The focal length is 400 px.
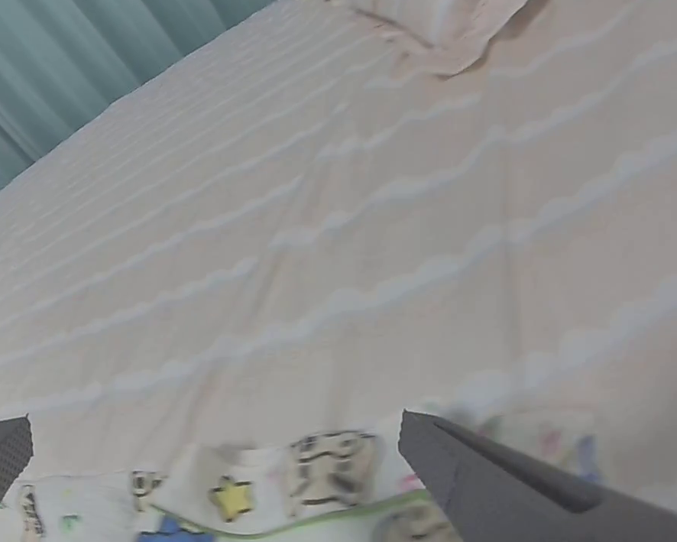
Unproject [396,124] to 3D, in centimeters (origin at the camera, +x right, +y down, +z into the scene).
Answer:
(5.4, -12.3, 33.7)

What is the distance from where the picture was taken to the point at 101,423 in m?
0.249

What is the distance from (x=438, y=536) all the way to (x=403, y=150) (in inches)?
10.24

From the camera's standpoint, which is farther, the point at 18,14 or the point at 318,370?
the point at 18,14

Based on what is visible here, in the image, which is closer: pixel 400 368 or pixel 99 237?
pixel 400 368

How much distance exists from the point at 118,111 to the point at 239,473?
3.705ft

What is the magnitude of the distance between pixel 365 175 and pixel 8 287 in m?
0.585

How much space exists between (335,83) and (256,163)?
0.139 meters

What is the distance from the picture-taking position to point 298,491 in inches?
6.60

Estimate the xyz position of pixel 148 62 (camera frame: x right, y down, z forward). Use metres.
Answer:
(-0.679, -0.795, 1.248)

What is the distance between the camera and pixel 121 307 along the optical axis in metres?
0.331

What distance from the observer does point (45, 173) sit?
3.069 feet

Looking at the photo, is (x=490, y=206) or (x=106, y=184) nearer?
(x=490, y=206)

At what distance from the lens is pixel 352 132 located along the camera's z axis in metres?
0.355

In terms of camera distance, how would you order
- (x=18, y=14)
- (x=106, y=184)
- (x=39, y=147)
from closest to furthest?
(x=106, y=184)
(x=18, y=14)
(x=39, y=147)

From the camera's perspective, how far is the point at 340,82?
1.418ft

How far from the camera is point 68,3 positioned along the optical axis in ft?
3.271

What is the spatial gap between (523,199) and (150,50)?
1.478m

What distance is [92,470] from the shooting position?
22.4cm

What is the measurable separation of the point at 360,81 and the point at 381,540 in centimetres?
40.8

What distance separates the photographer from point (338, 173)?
326 mm

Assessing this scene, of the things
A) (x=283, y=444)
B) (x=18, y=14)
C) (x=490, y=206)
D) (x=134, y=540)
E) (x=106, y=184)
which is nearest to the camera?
(x=134, y=540)

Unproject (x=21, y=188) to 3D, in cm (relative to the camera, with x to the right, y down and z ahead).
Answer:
(-100.6, -25.7, 98.2)
